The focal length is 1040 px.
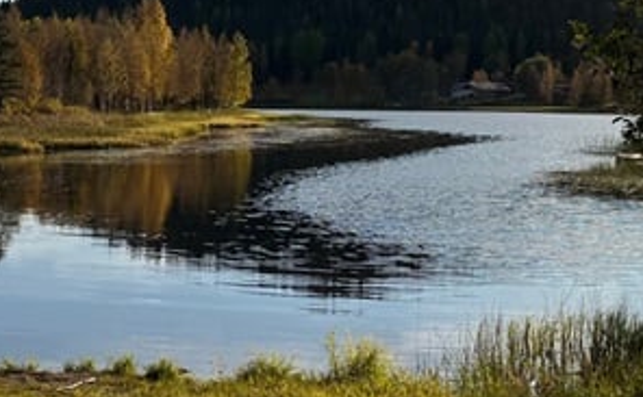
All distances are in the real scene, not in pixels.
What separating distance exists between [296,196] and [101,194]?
22.0 feet

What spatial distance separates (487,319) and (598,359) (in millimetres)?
4104

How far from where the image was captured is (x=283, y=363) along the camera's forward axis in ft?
40.0

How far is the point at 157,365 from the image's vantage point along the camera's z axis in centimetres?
1122

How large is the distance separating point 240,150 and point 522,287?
129ft

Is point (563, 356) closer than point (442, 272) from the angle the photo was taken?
Yes

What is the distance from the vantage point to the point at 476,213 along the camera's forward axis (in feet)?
104

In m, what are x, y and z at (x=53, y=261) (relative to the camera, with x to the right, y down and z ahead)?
(-5.74, 1.37, 21.92)

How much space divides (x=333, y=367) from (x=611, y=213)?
22081 mm

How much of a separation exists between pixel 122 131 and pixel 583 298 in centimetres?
5075

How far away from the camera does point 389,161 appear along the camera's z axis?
52.2 metres

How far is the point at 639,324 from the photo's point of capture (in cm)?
1483

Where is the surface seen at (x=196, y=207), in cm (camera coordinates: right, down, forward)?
(-391, 28, 3248)

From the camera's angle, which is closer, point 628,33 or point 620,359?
point 628,33

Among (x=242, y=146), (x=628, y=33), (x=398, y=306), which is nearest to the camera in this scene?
(x=628, y=33)

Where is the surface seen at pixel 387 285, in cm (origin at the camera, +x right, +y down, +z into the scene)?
(122, 164, 2043)

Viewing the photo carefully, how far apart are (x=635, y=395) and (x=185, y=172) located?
37283 mm

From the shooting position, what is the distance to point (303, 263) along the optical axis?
22723 millimetres

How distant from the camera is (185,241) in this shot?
2562 centimetres

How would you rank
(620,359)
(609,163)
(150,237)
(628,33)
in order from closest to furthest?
(628,33), (620,359), (150,237), (609,163)

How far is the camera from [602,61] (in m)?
6.79

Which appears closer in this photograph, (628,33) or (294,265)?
(628,33)

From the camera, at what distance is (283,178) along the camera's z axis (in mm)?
42392
